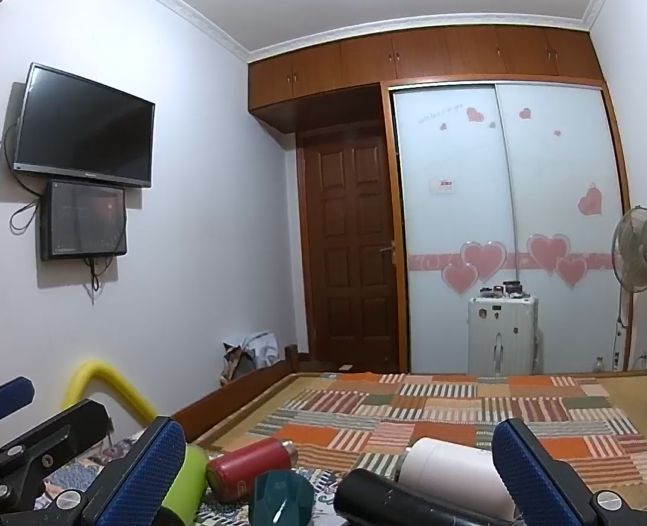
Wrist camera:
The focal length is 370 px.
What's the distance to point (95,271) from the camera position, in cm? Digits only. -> 130.6
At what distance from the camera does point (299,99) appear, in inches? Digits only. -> 98.0
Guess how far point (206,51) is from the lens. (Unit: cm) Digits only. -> 208.5
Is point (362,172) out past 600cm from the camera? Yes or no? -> no
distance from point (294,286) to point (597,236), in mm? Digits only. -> 2386
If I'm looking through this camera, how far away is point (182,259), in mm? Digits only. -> 1853
